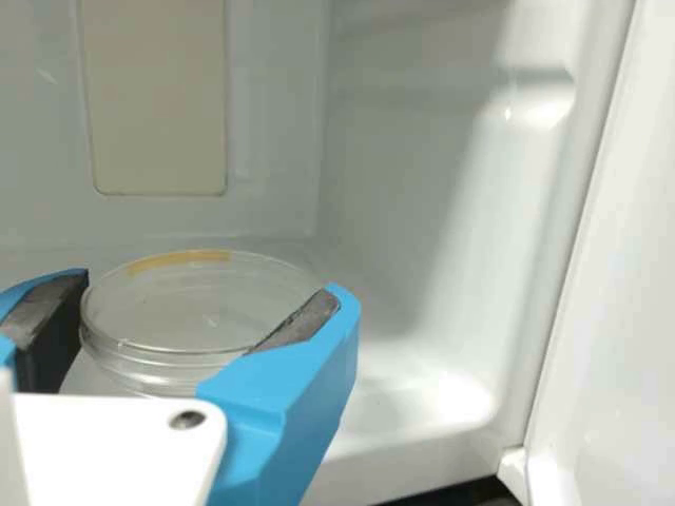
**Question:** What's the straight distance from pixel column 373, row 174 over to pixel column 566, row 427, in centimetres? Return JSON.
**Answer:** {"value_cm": 18.6}

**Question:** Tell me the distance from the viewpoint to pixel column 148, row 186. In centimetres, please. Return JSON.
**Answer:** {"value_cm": 36.9}

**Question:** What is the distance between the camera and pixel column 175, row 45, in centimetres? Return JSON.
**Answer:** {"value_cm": 34.0}

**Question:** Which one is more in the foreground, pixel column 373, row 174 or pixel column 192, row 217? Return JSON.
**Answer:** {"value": "pixel column 373, row 174"}

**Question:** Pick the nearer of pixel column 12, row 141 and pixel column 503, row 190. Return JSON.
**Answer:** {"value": "pixel column 503, row 190"}

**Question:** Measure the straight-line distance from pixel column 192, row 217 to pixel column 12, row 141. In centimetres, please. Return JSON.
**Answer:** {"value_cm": 13.3}

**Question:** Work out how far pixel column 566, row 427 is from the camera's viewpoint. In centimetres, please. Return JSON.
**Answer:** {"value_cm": 20.1}

